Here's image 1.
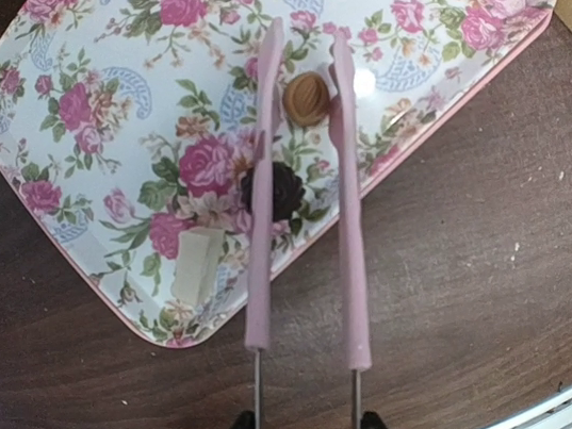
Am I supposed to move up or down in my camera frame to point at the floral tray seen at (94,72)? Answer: Nudge it up.
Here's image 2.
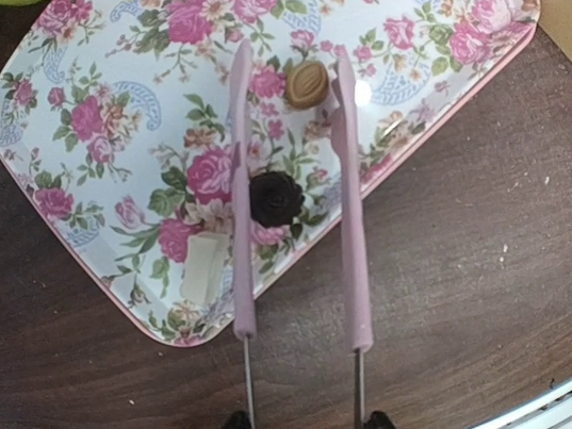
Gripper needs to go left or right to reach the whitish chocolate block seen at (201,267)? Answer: Left.
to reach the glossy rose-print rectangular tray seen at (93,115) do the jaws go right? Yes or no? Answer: No.
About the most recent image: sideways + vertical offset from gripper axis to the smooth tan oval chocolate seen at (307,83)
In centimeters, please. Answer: Just 0.1 centimeters to the left and 9.0 centimeters up.
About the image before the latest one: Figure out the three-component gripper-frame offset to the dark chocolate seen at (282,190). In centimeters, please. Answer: 1.2 centimeters to the left, 4.1 centimeters up and 9.6 centimeters forward.
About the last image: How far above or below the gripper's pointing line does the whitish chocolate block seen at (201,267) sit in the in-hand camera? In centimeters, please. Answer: Just 0.6 centimeters up.
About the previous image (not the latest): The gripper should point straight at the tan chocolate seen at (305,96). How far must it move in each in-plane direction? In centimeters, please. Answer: Slide 0.2 centimeters to the left and 8.4 centimeters up.
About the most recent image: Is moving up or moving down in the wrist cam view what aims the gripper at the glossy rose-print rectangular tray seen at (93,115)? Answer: Should be up.
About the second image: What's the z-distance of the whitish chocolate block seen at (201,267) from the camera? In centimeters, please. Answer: The depth is 17.0 centimeters.
